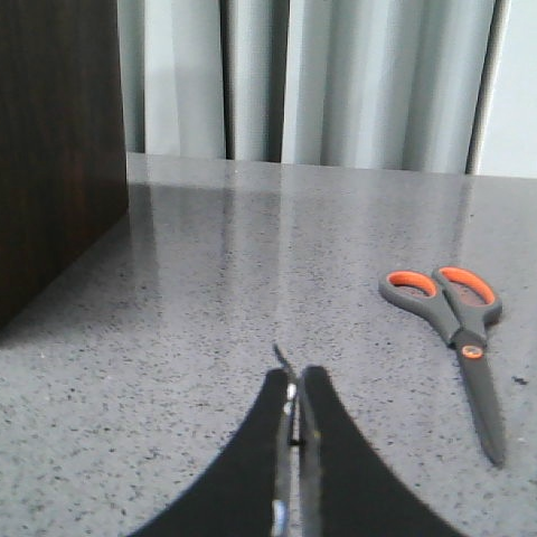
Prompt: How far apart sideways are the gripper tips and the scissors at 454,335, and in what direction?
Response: 93 mm to the right

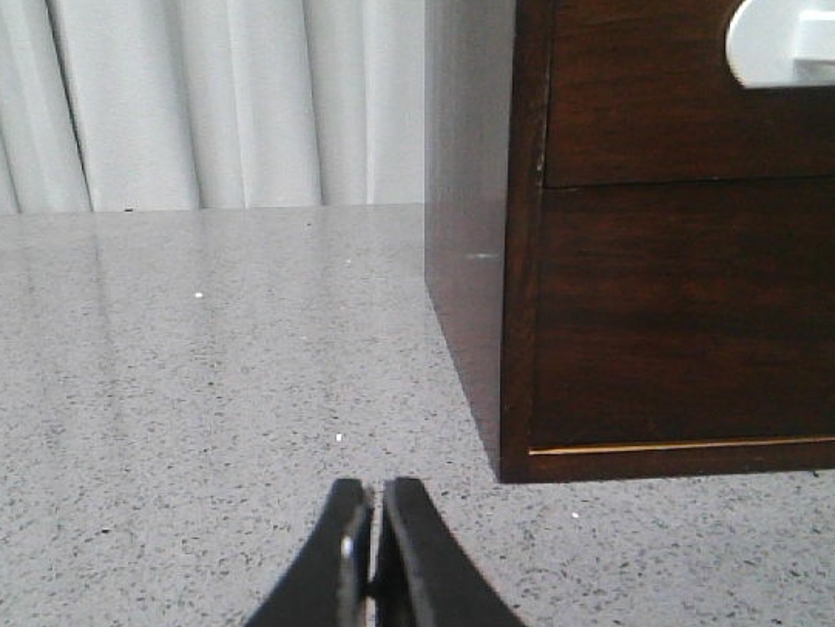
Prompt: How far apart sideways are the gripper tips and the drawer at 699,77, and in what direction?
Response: 108 mm to the right

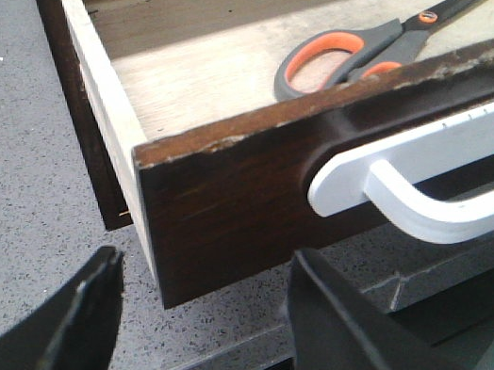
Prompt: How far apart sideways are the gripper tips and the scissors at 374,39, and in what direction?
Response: 106 mm to the right

